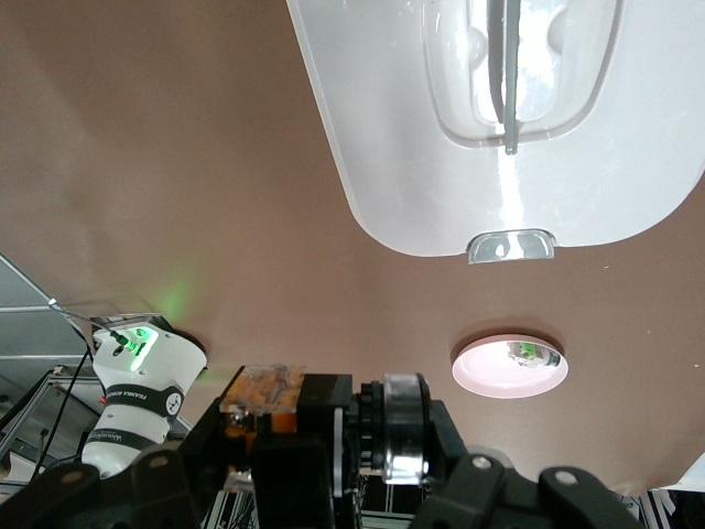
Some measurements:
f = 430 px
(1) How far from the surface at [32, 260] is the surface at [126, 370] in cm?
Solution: 23.1 centimeters
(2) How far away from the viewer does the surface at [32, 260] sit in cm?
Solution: 68.1 centimeters
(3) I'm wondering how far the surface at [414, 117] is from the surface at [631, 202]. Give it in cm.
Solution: 16.1 centimeters
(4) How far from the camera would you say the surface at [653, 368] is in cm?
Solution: 68.9 centimeters
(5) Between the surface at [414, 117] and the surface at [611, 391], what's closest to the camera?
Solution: the surface at [414, 117]
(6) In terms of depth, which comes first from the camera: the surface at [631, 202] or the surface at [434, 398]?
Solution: the surface at [631, 202]
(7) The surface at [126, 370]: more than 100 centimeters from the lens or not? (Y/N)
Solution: N
